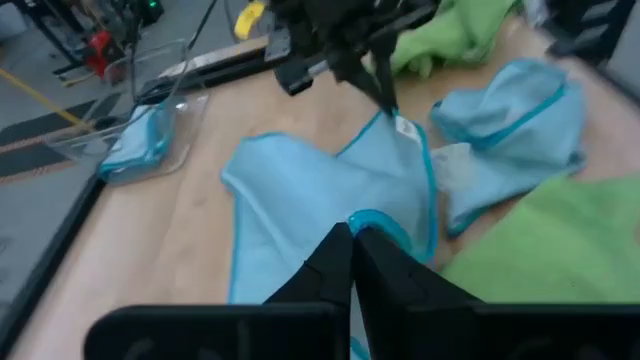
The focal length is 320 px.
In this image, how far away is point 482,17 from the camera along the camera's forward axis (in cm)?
43.3

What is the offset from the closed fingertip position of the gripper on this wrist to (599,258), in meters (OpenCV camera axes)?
(0.187, 0.035, 0.118)

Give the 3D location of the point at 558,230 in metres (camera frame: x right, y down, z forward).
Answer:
(0.185, 0.037, 0.251)

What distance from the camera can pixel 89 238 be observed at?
0.458m

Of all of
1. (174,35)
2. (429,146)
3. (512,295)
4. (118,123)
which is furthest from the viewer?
(174,35)

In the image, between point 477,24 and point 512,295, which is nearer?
point 512,295

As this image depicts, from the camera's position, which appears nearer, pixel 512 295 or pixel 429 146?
pixel 512 295

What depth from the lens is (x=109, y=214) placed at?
0.481 metres

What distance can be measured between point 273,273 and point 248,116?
0.308 m

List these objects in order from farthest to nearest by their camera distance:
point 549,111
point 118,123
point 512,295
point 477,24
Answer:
point 118,123
point 477,24
point 549,111
point 512,295

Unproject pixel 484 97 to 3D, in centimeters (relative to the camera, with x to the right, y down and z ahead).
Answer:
(18.2, -9.6, 36.2)

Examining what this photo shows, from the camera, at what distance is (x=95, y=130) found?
618mm

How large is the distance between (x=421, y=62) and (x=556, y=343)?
18.76 inches

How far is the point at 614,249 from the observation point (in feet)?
0.747

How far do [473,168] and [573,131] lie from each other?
9.8cm

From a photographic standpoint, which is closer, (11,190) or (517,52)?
(517,52)

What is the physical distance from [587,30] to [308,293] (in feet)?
2.597

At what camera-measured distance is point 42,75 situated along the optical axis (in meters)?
3.764

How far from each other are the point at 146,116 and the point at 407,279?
60.6 centimetres

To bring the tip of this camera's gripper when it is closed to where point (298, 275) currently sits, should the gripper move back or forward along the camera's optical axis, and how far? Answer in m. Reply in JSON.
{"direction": "back", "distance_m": 0.040}

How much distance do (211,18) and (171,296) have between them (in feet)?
13.038

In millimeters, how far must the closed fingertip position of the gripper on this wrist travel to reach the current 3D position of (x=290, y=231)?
239

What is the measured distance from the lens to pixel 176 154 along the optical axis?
534 mm

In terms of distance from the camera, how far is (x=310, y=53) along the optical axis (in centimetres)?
33.4

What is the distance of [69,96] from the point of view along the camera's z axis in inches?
124.55

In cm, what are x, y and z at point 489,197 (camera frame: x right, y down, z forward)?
(15.8, 1.4, 30.5)

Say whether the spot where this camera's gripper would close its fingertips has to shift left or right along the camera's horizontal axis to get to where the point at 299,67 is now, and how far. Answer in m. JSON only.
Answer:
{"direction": "left", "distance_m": 0.033}
